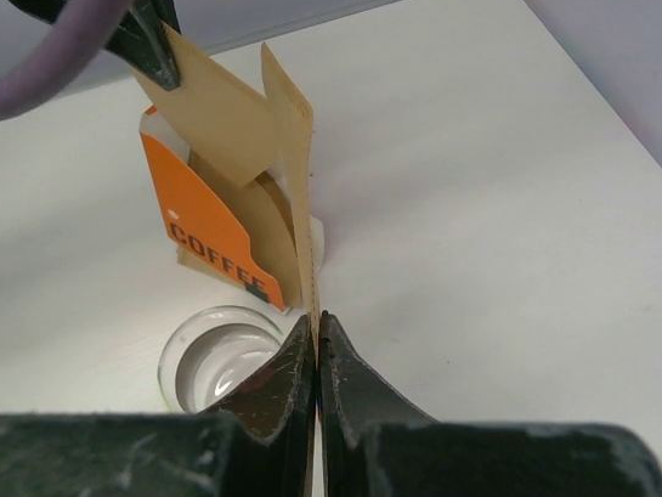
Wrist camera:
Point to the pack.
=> column 213, row 224
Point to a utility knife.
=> utility knife not found
